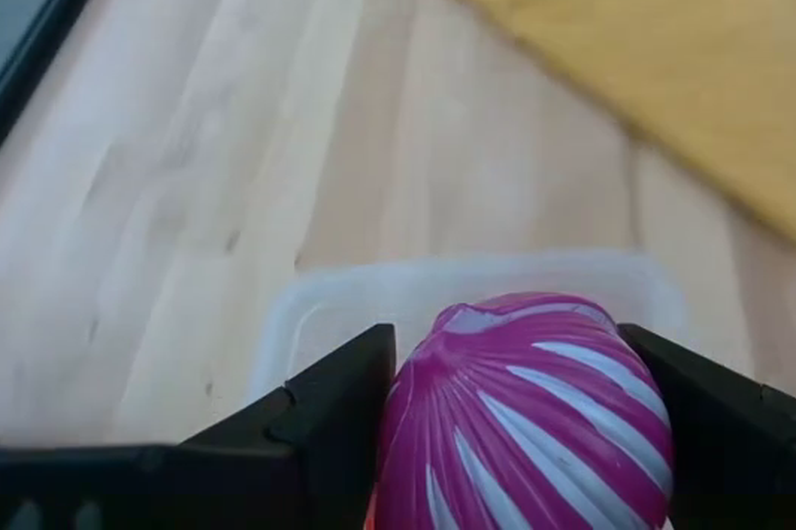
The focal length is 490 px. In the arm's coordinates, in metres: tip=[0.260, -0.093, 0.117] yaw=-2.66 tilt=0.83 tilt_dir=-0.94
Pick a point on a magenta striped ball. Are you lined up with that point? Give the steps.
Magenta striped ball: at (524, 394)
Where the gripper would land if lowered straight down: (509, 349)
Offset right in the image ≈ 0.004 m
Offset up in the image ≈ -0.017 m
Image right, in the arm's axes = (cos(yaw), sin(yaw)) = (cos(-2.66), sin(-2.66)) = (-0.886, -0.463)
Image up, in the arm's axes = (-sin(yaw), cos(yaw)) = (0.463, -0.886)
Move = offset right × image right + offset up × image up = 0.004 × (-0.886, -0.463) + (-0.017) × (0.463, -0.886) = (-0.011, 0.013) m
Target = tip + move = (0.260, -0.093) + (-0.011, 0.013) = (0.249, -0.080) m
Length of the move = √((-0.011)² + 0.013²) = 0.017 m
Lined up (within 0.02 m)? 0.017 < 0.02, so yes
